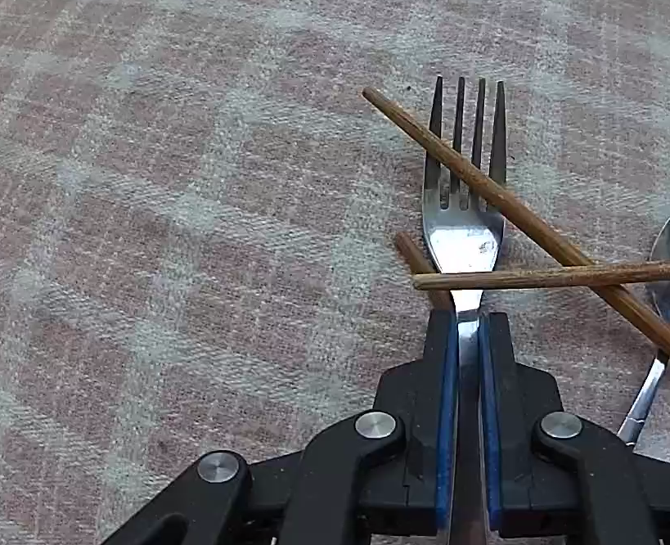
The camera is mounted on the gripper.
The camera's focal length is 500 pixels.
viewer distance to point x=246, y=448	127 millimeters
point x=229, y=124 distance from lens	152 millimeters
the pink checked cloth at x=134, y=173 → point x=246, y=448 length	87 millimeters
